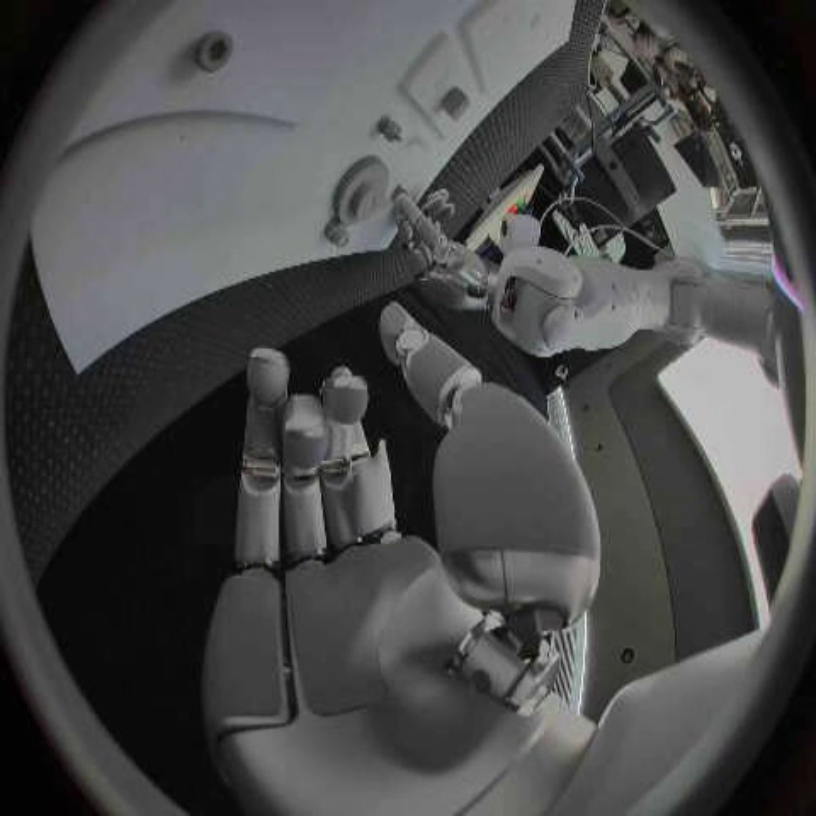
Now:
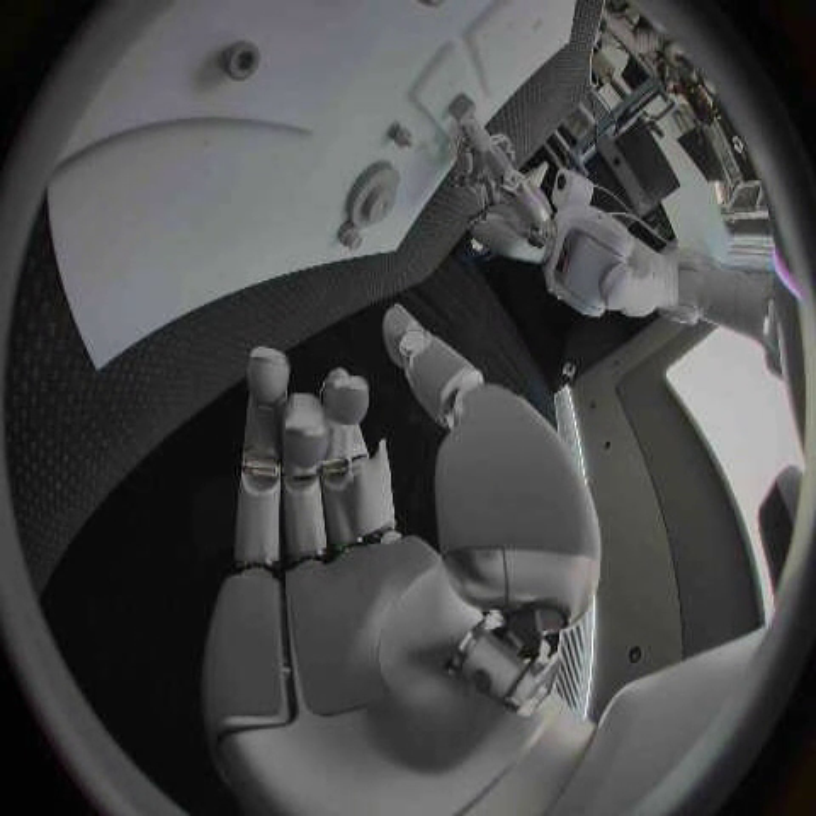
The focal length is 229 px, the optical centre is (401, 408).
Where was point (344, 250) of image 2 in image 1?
[331, 248]
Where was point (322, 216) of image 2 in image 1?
[307, 213]
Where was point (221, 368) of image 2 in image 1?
[206, 367]
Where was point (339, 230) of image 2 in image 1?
[325, 227]
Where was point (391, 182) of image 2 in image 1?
[381, 178]
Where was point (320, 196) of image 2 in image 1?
[305, 192]
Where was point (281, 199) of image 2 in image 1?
[264, 195]
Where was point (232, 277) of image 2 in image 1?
[214, 276]
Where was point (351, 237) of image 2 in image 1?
[337, 234]
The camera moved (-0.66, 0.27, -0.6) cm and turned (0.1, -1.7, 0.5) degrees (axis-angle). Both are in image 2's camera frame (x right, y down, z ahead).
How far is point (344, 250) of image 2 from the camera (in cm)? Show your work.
Same point in image 1: (331, 248)
Lens distortion: too large to triangulate
Depth ≈ 23.6 cm
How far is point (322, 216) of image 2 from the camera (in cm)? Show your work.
Same point in image 1: (307, 213)
Lens distortion: too large to triangulate
Depth ≈ 16.6 cm
